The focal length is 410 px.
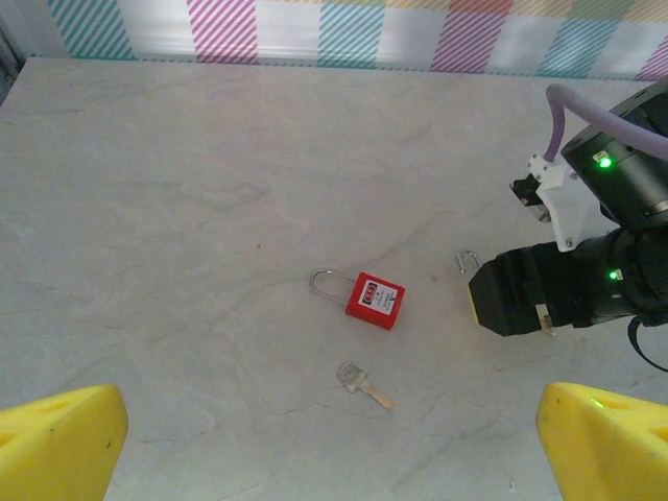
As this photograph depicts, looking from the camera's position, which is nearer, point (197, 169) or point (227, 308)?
point (227, 308)

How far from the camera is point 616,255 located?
0.842ft

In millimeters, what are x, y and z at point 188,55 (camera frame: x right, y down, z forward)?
(-200, -281, 582)

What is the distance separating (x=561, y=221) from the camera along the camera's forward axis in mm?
294

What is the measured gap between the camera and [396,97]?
571 millimetres

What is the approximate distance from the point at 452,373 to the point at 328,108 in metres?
0.368

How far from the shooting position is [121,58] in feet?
1.898

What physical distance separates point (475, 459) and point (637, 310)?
0.543ft

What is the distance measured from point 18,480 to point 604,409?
10.0 centimetres

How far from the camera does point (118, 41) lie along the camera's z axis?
0.559m

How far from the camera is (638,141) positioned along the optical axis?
0.191m

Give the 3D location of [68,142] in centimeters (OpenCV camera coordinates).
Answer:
(-30.2, -12.7, 47.2)

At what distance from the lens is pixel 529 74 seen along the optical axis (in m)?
0.646

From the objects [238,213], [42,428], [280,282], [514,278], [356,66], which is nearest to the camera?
[42,428]

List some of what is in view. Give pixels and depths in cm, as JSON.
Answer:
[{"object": "key", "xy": [364, 383], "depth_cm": 35.0}, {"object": "red padlock", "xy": [376, 301], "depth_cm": 37.1}]

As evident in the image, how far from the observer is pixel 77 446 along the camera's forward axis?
0.077m

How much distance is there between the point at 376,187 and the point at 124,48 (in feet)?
1.346

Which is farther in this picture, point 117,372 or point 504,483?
point 117,372
